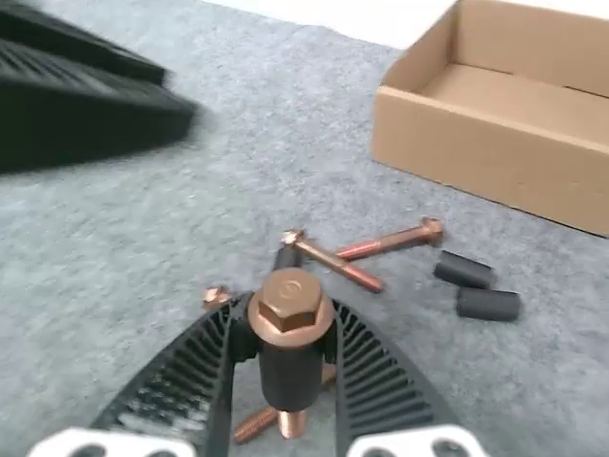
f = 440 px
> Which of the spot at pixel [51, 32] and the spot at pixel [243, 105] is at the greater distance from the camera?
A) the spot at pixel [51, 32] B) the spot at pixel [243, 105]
B)
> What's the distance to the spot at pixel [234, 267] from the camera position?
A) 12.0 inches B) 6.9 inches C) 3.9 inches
A)
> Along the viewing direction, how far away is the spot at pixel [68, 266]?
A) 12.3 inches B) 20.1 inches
A)
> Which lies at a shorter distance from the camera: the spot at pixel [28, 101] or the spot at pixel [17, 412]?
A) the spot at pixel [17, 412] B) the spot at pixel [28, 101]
B)
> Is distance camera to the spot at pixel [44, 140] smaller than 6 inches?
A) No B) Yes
B)
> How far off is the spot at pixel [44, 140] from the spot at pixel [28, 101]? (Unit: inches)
0.3 inches
